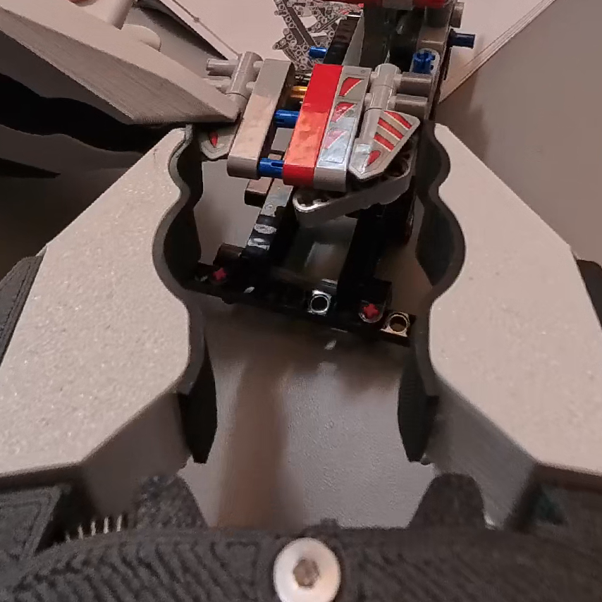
Q: By what amount is the spot at pixel (x=46, y=138) deeper than the spot at pixel (x=144, y=390)? Tell me briefly.
A: 8.8 cm more distance.
Q: Depth to the spot at pixel (x=262, y=333), please. Tell me briefly.
A: The camera is 19.7 cm from the spot at pixel (x=262, y=333).
Q: Give an estimate of the distance between the spot at pixel (x=325, y=464) and the spot at pixel (x=524, y=576). Tell me briefly.
A: Straight line: 12.1 cm.
